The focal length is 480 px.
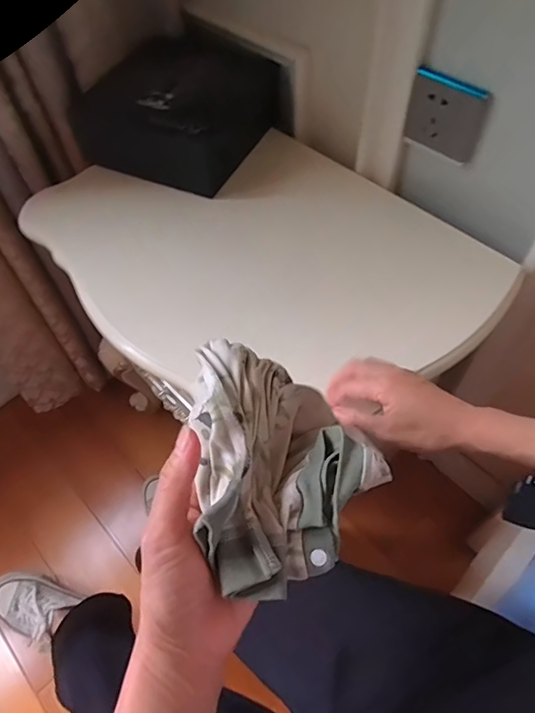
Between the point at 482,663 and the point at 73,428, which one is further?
the point at 73,428

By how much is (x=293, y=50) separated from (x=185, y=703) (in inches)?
28.58

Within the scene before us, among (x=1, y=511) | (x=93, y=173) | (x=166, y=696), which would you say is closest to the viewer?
(x=166, y=696)

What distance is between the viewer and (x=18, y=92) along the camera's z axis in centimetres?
67.6

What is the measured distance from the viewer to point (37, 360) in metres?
0.997

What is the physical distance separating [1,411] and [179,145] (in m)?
0.822

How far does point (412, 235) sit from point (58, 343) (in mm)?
748

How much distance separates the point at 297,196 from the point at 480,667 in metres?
0.553

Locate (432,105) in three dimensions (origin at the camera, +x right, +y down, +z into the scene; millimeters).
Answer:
(189, -288, 550)

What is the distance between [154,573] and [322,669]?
24.5 cm

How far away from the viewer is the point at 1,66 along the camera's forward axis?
25.42 inches

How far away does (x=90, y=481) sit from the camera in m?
1.084

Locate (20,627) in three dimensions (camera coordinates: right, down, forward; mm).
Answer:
(-444, 488, 864)

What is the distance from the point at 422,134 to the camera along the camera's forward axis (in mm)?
584

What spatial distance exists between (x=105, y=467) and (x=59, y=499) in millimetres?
115

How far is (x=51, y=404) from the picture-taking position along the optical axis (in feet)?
3.624

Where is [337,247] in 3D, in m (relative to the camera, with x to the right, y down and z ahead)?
(0.097, -0.150, 0.662)

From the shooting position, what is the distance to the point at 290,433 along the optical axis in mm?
295

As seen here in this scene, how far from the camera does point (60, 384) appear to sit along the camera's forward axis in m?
1.094

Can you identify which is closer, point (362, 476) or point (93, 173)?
point (362, 476)

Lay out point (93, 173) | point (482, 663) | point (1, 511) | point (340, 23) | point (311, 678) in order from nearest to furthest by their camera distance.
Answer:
point (482, 663), point (311, 678), point (340, 23), point (93, 173), point (1, 511)

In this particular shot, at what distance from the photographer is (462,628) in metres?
0.367

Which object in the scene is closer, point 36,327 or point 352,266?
point 352,266
